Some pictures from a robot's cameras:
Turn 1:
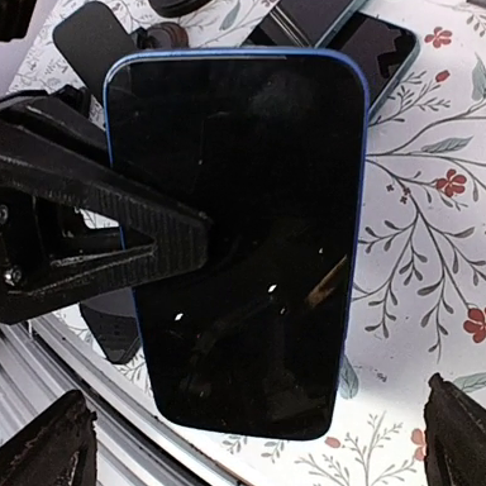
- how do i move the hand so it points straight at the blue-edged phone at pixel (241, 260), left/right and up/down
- left 0.5 centimetres, then up 1.6 centimetres
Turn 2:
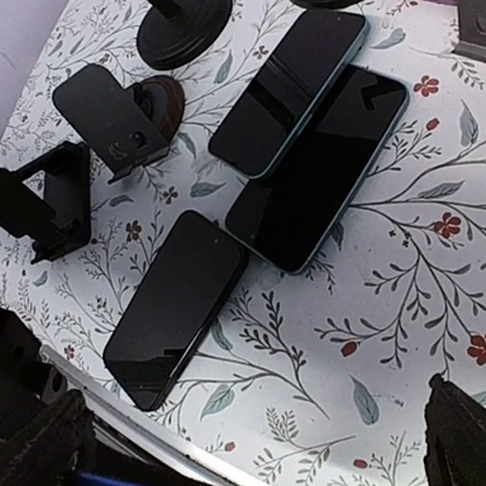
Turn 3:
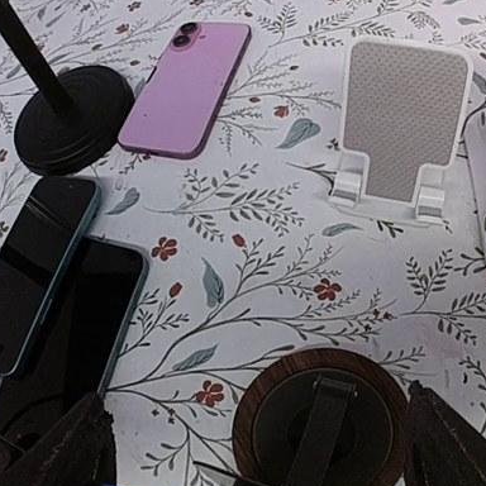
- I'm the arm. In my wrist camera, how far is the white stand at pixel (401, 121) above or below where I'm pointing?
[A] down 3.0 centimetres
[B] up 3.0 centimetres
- [B]
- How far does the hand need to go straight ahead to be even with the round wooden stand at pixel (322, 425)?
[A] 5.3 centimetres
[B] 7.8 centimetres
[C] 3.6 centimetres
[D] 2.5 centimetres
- [A]
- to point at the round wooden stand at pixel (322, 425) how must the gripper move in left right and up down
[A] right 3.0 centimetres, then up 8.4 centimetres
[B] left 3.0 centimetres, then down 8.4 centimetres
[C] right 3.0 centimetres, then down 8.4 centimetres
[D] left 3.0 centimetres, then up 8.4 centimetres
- [C]
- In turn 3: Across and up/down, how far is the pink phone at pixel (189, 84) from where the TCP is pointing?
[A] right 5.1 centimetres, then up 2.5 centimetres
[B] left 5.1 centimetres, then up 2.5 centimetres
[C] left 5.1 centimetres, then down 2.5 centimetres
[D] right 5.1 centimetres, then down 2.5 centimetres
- [B]
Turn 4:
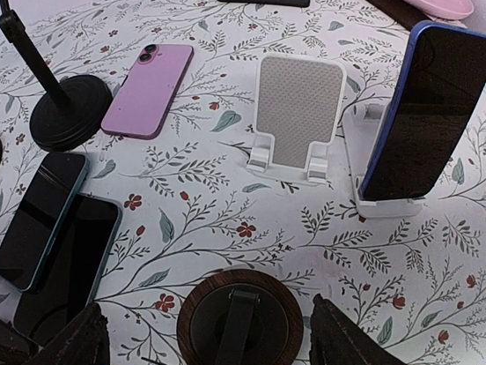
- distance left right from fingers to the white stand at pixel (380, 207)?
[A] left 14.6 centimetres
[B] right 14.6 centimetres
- [B]
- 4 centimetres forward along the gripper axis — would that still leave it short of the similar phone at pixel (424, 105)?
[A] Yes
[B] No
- [A]
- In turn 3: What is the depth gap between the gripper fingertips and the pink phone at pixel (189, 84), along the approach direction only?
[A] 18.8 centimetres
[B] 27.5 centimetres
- [B]
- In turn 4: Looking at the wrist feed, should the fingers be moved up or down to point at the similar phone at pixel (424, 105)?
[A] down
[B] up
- [B]
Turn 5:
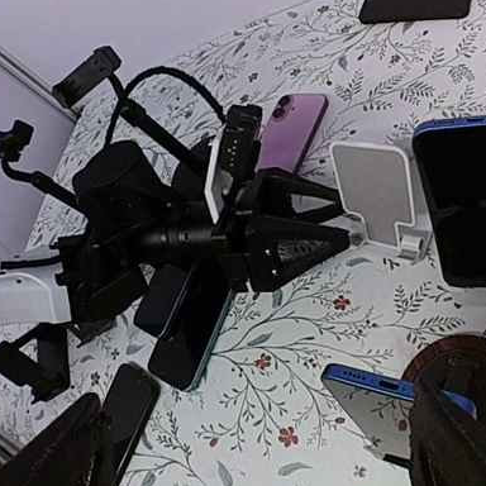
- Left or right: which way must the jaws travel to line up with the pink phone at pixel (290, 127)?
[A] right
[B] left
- [A]
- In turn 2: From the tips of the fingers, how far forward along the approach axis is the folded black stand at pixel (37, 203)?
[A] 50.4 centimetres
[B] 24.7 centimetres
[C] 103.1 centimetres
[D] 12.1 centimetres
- [B]
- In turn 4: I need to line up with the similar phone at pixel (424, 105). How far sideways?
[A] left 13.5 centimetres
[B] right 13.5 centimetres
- [B]
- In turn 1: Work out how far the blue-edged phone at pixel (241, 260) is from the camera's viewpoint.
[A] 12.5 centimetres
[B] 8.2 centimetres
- [A]
